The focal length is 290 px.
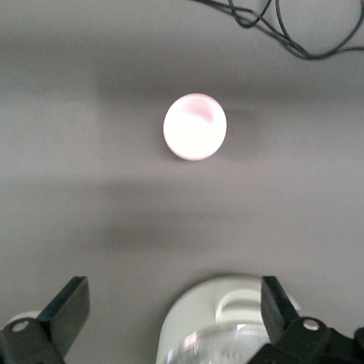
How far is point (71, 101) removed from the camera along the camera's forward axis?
45.0 cm

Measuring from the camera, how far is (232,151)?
17.63 inches

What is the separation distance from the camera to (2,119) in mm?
461

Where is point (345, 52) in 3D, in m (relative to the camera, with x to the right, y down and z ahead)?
(0.236, -0.187, 0.415)

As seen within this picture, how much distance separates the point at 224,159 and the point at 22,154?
320mm

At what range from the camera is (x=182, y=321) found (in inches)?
16.08

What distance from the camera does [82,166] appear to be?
1.528 ft

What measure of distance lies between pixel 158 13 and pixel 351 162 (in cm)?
36.3

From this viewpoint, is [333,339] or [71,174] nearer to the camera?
[333,339]

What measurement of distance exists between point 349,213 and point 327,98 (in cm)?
18.1

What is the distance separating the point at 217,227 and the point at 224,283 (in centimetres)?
8.5

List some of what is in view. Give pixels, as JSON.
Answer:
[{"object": "pink cup", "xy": [195, 126]}, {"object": "glass lid", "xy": [224, 322]}]

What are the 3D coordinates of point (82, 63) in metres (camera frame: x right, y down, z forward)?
(-0.149, -0.177, 0.439)

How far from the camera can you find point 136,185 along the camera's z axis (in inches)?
18.34

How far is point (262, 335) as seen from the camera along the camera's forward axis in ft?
1.179

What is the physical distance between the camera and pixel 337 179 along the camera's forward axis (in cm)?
44.6

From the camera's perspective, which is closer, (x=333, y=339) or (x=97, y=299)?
(x=333, y=339)

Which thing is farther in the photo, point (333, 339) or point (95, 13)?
point (95, 13)
